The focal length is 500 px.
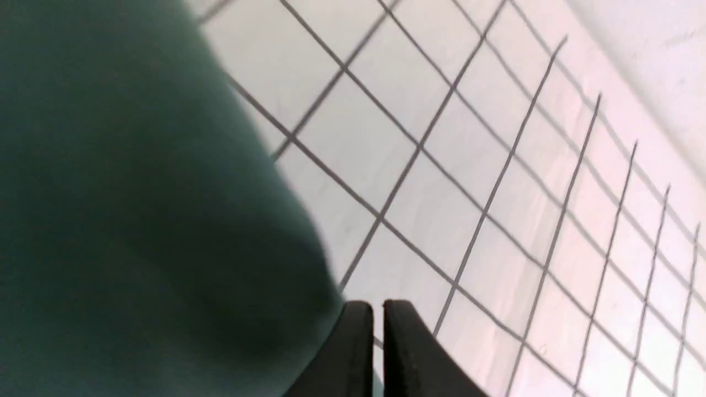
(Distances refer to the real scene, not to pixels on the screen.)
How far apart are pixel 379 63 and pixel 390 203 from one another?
2.49 inches

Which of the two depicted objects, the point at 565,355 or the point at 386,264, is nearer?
the point at 386,264

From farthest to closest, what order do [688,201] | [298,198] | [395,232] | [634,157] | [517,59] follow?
[688,201] > [634,157] > [517,59] > [395,232] > [298,198]

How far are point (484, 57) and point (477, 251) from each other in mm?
107

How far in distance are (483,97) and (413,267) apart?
0.11m

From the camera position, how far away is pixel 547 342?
0.840 feet

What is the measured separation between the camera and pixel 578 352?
27.0cm

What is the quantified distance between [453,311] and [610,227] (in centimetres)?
15.7

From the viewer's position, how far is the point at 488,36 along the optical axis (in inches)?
10.81

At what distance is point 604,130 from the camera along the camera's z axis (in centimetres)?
33.9

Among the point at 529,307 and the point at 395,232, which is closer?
the point at 395,232

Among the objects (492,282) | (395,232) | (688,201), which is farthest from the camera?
(688,201)

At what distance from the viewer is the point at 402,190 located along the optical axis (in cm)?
21.4

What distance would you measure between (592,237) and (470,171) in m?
0.11

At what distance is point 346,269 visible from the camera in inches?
7.44

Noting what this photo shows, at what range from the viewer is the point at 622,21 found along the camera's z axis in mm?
319

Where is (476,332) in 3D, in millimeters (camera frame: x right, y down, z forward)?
(50, 56, 225)

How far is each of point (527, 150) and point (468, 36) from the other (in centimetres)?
7.0

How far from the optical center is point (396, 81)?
225 millimetres

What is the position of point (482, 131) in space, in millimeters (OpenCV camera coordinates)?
(61, -39, 256)

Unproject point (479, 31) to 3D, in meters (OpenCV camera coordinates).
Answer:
(0.062, -0.095, 0.270)

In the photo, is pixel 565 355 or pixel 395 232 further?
pixel 565 355

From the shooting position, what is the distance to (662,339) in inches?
13.08
